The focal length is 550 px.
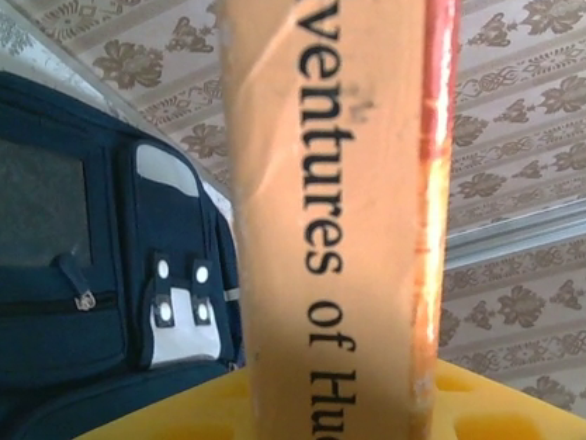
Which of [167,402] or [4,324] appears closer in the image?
[167,402]

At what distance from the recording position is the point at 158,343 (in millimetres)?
419

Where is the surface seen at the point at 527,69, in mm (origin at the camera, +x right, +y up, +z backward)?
(260, 167, -581)

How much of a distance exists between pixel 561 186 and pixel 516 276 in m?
0.160

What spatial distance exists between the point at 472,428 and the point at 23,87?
1.251 ft

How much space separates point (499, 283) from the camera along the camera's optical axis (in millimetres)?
862

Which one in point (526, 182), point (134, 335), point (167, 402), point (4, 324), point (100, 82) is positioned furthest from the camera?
point (526, 182)

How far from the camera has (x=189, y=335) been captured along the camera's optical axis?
0.464 metres

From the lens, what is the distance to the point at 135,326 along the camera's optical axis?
1.325ft

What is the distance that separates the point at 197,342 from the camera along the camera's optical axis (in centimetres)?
47.2

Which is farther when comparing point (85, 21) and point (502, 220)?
point (502, 220)

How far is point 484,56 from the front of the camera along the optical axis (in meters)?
0.562

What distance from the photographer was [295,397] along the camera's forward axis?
0.057m

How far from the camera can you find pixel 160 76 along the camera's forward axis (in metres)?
0.568

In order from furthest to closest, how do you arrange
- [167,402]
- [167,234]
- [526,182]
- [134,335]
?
[526,182], [167,234], [134,335], [167,402]

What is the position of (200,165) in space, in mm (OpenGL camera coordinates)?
(-115, 69, -692)

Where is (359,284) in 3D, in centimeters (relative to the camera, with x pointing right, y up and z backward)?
(0.6, -0.6, -5.1)

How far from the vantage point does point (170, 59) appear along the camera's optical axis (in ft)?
1.803

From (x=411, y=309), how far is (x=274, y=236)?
0.047 feet

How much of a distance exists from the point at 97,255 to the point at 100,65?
0.246 meters

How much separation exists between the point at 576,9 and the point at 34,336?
54.2cm

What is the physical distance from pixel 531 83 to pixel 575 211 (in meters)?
0.317

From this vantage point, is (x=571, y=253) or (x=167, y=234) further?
(x=571, y=253)
